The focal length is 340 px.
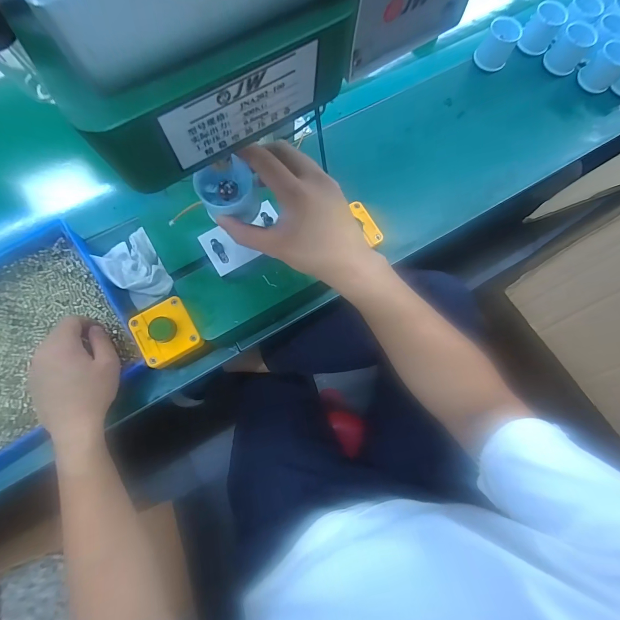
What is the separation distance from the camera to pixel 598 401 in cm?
44.3

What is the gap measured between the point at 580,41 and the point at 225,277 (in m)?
0.698

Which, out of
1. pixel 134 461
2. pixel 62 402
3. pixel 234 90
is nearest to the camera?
pixel 234 90

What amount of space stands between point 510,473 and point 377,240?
0.289 metres

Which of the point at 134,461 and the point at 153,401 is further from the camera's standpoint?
the point at 134,461

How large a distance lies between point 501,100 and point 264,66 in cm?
61.5

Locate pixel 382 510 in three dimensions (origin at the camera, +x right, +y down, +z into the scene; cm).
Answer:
(9.8, 27.1, 45.8)

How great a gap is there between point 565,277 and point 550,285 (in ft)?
0.060

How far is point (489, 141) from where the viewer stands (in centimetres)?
56.5

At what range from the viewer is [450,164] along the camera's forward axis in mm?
548

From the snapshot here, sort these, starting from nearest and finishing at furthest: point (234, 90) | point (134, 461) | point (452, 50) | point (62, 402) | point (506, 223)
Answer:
point (234, 90) → point (62, 402) → point (452, 50) → point (506, 223) → point (134, 461)

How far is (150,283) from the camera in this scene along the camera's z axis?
45.3 cm

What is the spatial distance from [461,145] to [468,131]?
0.089 feet

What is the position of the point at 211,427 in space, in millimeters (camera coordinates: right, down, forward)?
(-349, 414, 1201)

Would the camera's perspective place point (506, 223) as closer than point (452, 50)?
No

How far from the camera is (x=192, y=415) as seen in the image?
1.183 meters

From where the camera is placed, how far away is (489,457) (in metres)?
0.329

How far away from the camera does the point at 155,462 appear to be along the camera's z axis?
1.118 m

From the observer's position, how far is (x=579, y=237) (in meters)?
0.426

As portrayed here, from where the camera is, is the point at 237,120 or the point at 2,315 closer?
the point at 237,120

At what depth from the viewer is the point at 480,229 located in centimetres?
98.9

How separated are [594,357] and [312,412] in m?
0.418

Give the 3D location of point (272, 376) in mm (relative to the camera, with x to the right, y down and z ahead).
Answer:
(-66, 117, 603)
